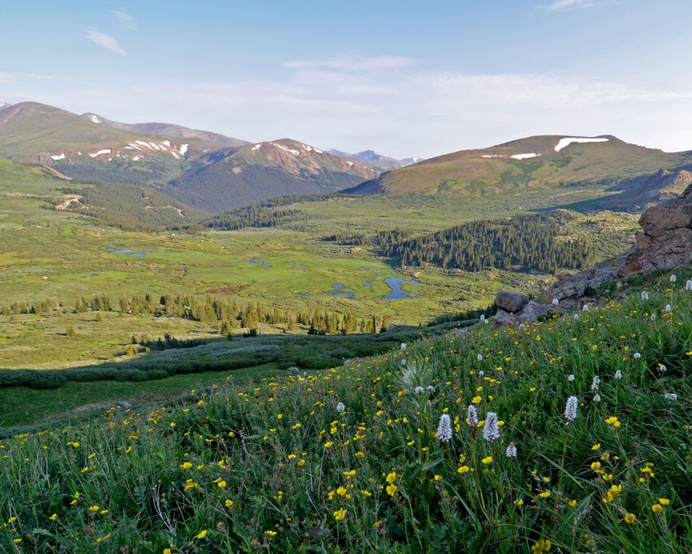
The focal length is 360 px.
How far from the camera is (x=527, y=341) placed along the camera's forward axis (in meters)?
7.50

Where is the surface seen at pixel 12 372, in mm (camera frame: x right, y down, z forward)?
(-34315, 9779, 36562)

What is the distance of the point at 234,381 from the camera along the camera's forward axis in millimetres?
27250

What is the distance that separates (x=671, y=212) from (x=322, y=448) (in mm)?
39669

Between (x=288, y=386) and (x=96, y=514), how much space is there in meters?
4.55

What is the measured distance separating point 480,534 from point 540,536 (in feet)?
1.24

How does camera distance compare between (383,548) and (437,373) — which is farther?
(437,373)

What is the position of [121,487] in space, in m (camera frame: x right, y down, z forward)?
(-2.69, 2.51, 4.26)

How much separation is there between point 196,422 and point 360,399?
3093mm

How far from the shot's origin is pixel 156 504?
3.73 metres

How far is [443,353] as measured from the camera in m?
8.02

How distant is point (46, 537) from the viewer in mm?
3734

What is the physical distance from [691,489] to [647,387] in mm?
1676

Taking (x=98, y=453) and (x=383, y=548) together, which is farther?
(x=98, y=453)

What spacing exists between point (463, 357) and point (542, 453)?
411 centimetres

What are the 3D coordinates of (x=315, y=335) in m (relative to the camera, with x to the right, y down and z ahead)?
(-6.69, 12.71, 77.31)

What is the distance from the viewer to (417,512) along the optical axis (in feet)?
10.5

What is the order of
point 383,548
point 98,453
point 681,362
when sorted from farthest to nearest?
1. point 98,453
2. point 681,362
3. point 383,548

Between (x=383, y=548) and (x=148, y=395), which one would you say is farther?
(x=148, y=395)

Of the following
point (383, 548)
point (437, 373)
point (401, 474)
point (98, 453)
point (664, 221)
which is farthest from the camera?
point (664, 221)

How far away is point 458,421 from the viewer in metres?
4.20

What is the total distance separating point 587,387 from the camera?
4531 mm

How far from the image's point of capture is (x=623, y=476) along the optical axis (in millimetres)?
2754
